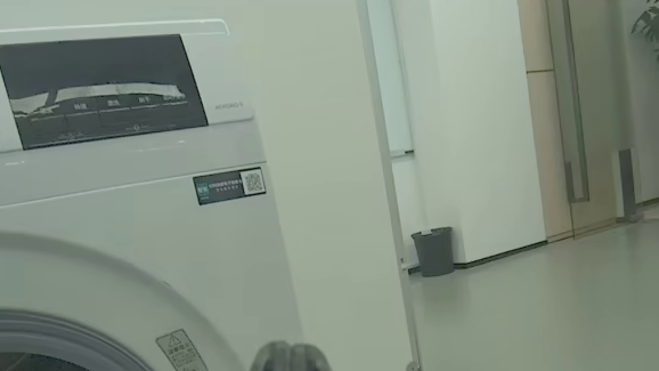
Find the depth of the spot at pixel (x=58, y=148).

16.5in

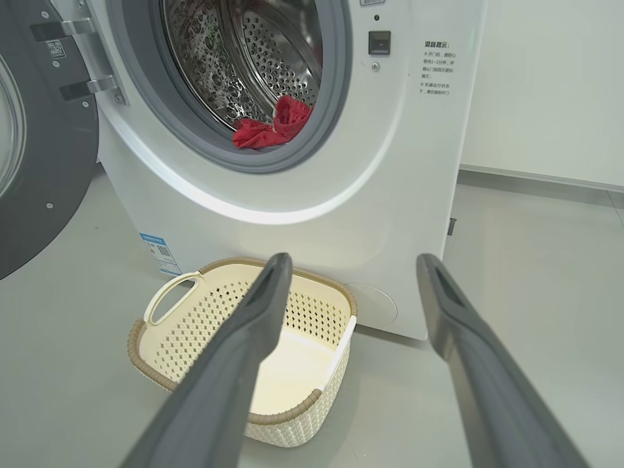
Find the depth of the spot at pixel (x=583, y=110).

28.8in

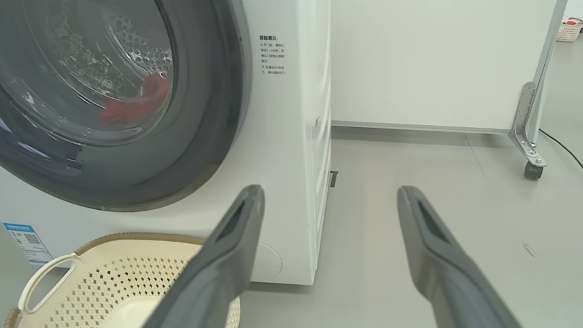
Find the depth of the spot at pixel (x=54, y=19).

19.6in

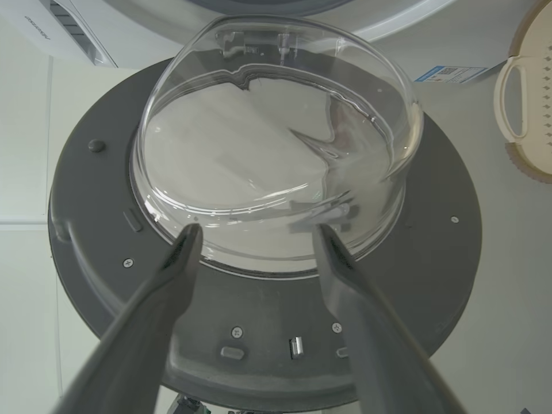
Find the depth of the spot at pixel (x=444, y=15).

14.3in

